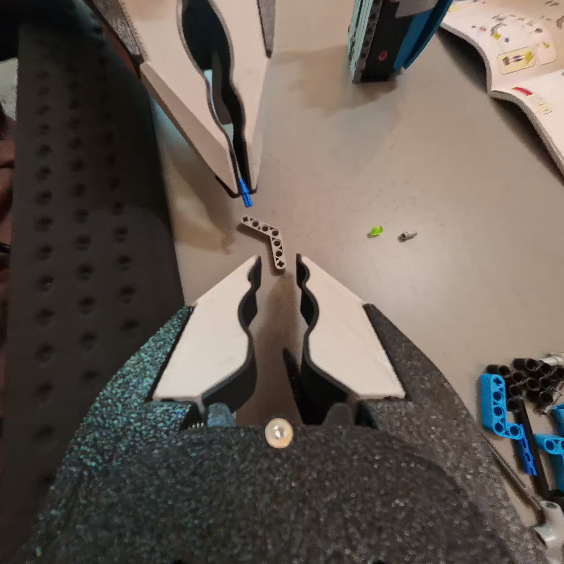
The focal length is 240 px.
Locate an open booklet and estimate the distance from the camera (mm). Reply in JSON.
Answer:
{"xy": [518, 61], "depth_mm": 206}

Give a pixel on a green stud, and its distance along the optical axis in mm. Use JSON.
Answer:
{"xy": [376, 231], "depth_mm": 169}

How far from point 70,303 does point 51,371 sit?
3.8 cm

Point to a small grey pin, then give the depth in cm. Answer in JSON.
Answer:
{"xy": [407, 235], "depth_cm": 16.8}

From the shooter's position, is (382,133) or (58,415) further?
(382,133)

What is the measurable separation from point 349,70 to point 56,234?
280 millimetres

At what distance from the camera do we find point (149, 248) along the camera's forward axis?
0.16 m

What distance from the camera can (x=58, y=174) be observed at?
0.17 metres

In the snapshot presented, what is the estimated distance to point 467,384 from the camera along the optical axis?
0.471ft

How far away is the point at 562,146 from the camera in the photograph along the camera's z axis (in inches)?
7.18

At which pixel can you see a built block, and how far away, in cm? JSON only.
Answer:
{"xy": [384, 39], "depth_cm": 18.9}

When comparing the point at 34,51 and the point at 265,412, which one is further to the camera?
the point at 34,51

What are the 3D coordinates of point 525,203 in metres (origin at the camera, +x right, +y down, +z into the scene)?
(0.184, -0.060, 0.179)

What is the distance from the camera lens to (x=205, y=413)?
0.06 metres

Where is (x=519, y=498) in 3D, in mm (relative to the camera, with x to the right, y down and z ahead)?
(127, 116, 126)

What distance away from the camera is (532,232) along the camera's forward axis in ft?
0.56

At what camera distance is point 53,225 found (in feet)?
0.52

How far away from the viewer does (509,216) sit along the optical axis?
17.6cm

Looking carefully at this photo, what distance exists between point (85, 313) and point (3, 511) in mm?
95

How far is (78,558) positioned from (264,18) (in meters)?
0.19
